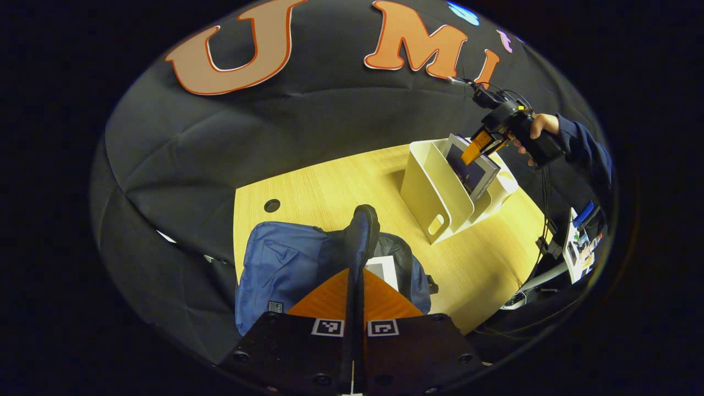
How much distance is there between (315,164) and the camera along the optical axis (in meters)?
0.652

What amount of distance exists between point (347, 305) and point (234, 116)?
1.621 feet

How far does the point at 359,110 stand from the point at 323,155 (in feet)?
0.756

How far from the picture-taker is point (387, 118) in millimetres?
542

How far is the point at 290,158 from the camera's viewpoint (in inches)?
22.20

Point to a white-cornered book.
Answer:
(385, 269)

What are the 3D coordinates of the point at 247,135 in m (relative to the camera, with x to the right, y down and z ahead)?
(-0.290, -0.207, 0.403)

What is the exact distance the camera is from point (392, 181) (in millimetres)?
608

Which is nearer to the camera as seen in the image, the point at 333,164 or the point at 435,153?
the point at 435,153

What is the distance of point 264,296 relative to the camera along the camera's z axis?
0.869 ft

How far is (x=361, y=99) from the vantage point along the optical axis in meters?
0.433

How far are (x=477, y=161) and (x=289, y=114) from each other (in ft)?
1.637

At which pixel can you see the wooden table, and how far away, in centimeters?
[324, 185], 59.9 centimeters

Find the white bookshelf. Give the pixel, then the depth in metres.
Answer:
(434,190), 0.376 metres

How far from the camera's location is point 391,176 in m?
0.624

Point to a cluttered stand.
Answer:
(577, 242)

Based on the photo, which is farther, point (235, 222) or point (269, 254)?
point (235, 222)

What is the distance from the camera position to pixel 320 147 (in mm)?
574

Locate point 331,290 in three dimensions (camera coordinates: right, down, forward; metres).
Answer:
(-0.013, 0.069, 0.104)

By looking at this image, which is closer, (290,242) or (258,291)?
(258,291)

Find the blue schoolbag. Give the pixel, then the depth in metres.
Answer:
(283,264), 0.322 metres

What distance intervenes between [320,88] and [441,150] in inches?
16.15
